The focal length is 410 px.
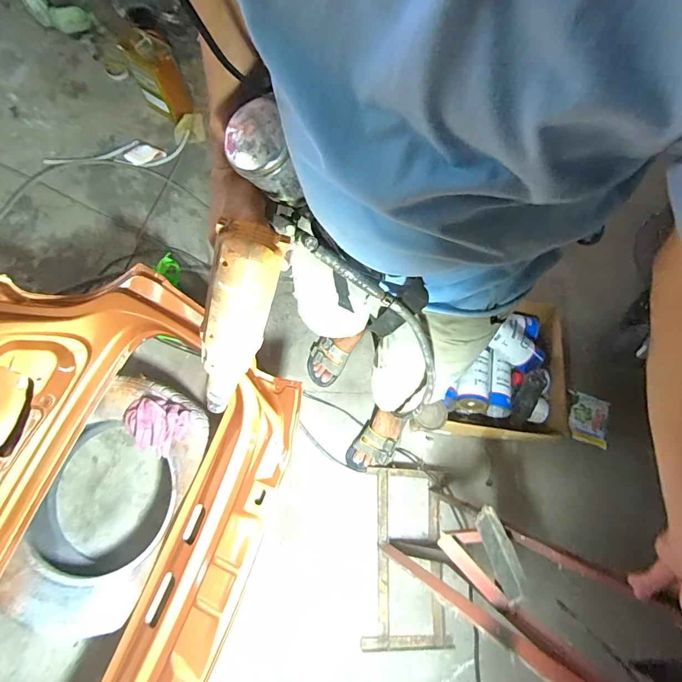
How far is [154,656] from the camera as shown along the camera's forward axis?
2.799 ft

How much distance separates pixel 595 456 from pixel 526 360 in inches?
16.41

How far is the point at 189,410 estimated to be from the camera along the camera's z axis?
1.057 meters

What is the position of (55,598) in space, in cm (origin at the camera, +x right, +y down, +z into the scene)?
(-65.6, 59.1, 93.5)

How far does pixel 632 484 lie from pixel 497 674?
0.645 m

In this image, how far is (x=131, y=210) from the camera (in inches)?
55.97

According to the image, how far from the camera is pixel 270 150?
385mm

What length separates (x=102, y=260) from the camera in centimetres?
135.8

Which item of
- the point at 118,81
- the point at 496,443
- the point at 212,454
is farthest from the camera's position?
the point at 118,81

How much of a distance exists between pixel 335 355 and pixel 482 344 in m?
0.706

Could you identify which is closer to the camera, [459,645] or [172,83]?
[459,645]

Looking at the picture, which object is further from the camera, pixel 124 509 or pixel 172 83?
pixel 172 83

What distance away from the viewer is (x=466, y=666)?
3.537 feet

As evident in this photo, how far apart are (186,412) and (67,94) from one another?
1.369 meters

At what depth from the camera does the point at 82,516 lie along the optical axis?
3.756 ft

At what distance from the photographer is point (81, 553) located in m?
1.137

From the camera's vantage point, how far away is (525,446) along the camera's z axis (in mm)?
1255

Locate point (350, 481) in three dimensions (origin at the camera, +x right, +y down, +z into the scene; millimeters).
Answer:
(29, 426, 1233)

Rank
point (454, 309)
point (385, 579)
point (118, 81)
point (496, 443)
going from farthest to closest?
point (118, 81)
point (496, 443)
point (385, 579)
point (454, 309)

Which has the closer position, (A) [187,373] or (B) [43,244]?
(A) [187,373]

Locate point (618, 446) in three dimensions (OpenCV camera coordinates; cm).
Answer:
(83.4, 31.7, 122.2)

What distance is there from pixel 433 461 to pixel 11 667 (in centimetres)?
123.0

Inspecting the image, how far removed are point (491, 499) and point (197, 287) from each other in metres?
1.127
